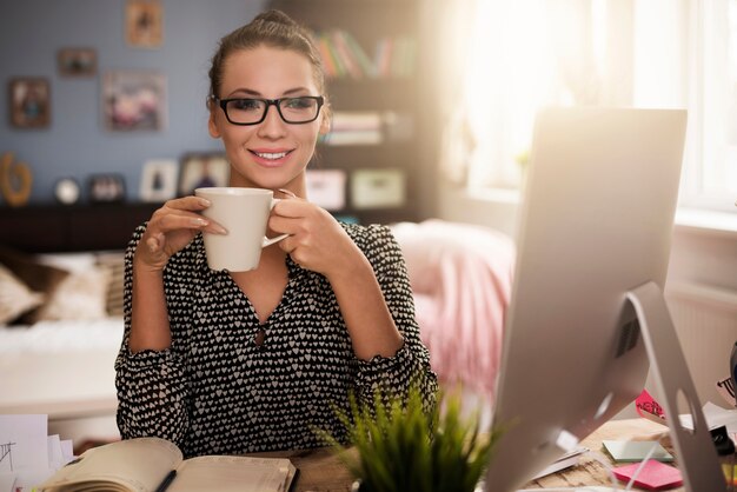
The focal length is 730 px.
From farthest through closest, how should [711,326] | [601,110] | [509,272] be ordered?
1. [509,272]
2. [711,326]
3. [601,110]

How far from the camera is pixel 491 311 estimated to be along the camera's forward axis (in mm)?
2533

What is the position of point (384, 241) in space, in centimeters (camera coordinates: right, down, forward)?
(3, -1, 126)

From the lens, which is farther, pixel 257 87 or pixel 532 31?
pixel 532 31

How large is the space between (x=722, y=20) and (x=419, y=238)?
1.27 meters

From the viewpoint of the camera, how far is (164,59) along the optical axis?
4035 mm

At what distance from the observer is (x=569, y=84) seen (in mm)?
2682

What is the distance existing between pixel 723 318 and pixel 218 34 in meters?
3.25

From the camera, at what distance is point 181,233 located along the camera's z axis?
0.96 meters

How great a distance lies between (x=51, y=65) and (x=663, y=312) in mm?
3857

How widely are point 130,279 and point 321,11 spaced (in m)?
3.31

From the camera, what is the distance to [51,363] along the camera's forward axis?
8.66 feet

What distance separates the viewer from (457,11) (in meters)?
3.89

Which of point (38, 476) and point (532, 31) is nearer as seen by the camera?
point (38, 476)

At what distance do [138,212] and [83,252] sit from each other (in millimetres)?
352

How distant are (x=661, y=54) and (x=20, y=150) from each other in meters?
3.20

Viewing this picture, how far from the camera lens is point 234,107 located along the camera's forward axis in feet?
3.68

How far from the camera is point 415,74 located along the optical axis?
429 centimetres

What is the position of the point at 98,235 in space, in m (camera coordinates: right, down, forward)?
(-1.43, -0.05, 3.85)

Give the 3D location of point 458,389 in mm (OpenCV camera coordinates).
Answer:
(74, 118, 603)

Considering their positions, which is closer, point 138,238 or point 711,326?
point 138,238

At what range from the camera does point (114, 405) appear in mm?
2363

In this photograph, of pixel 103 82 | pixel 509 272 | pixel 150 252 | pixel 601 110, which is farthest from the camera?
pixel 103 82
